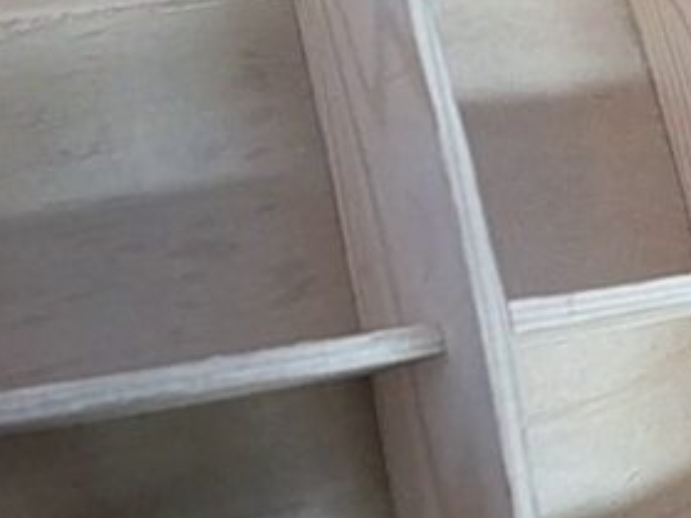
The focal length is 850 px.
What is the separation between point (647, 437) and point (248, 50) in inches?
4.18

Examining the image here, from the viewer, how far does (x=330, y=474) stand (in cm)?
14.2

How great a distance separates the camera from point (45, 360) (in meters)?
0.135

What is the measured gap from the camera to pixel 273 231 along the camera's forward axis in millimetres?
149

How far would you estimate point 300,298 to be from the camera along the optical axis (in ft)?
0.483

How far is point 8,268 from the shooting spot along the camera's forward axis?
13.7 cm

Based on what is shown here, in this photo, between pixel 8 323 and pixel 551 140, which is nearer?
pixel 8 323

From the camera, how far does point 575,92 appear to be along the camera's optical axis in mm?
169

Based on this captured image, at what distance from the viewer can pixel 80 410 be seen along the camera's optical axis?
98 millimetres

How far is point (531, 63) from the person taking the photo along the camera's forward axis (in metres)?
0.168

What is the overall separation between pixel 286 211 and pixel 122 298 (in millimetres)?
32

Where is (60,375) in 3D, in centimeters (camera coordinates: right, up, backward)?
(-4.7, -1.9, -13.5)

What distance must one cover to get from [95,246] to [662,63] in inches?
4.76

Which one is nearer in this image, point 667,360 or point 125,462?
point 125,462

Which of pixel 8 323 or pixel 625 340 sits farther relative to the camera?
pixel 625 340

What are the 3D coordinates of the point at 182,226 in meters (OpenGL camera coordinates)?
(-0.028, 0.006, -0.145)

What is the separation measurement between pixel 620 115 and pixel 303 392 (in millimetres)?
88

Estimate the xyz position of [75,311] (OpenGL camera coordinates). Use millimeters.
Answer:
(-45, -8, -138)

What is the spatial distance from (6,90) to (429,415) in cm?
9.3

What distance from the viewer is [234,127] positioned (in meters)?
0.151

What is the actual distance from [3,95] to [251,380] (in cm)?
7.7
